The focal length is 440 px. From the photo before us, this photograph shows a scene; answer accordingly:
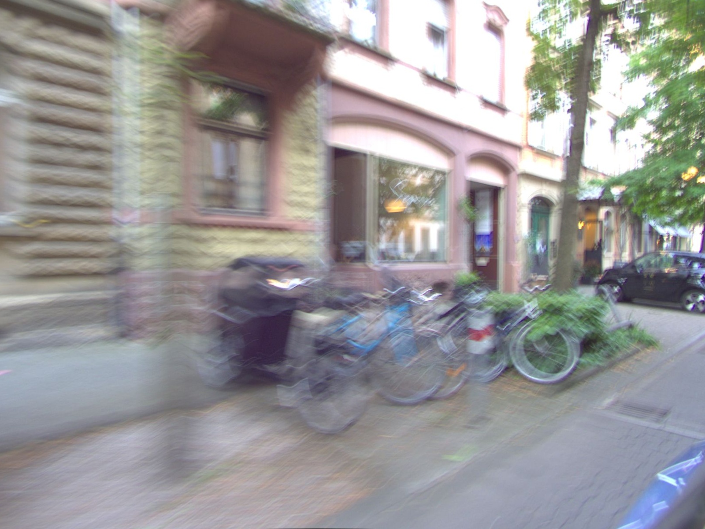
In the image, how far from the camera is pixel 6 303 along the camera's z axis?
485 cm

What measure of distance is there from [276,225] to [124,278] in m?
2.63

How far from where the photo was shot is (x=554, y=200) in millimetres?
15842

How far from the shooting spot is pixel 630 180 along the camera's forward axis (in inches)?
566

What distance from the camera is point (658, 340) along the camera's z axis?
765 cm

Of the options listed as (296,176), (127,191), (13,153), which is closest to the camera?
(13,153)

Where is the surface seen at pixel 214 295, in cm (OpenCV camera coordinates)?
(-149, 32, 462)

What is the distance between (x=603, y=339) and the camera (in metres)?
6.55

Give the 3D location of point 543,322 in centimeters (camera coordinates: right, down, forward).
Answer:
(221, 65, 527)

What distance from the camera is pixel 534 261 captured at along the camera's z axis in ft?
46.1

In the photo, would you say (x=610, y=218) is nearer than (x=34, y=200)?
No

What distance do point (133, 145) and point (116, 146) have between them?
204mm

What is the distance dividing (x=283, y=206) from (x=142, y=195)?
7.94 feet

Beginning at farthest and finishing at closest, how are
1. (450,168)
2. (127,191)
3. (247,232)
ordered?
(450,168) → (247,232) → (127,191)

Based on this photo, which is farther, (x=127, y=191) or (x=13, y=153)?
(x=127, y=191)

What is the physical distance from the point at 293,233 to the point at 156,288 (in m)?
2.58

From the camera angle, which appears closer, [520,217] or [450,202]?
[450,202]

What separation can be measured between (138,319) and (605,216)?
19.4 m

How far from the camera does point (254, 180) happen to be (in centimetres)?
788

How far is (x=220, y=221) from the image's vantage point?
6.71 meters

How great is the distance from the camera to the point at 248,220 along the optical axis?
7.01m

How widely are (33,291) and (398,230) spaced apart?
9.55 m

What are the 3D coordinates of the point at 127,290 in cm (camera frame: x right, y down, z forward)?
(-305, 33, 571)
